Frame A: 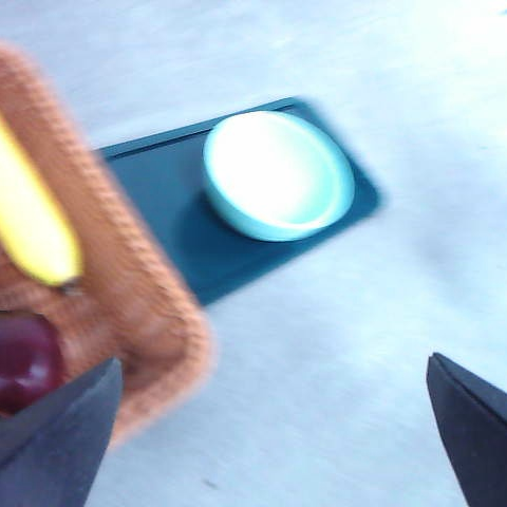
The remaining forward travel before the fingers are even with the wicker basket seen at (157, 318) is 7 in.
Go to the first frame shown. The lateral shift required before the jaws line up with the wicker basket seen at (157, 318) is 3 in to the left.
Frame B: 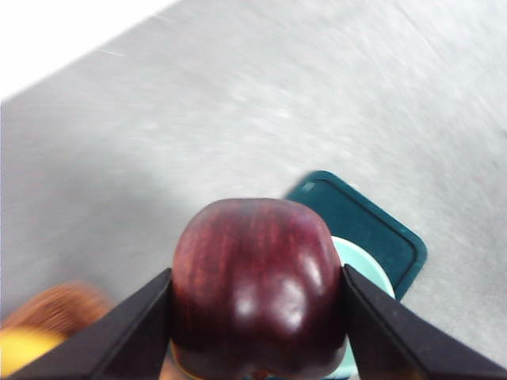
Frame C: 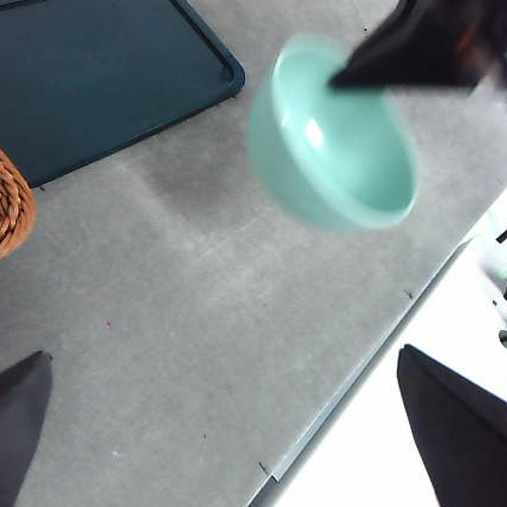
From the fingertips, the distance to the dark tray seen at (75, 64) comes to 16 in.
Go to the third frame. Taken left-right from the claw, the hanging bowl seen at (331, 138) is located 3 in to the right.
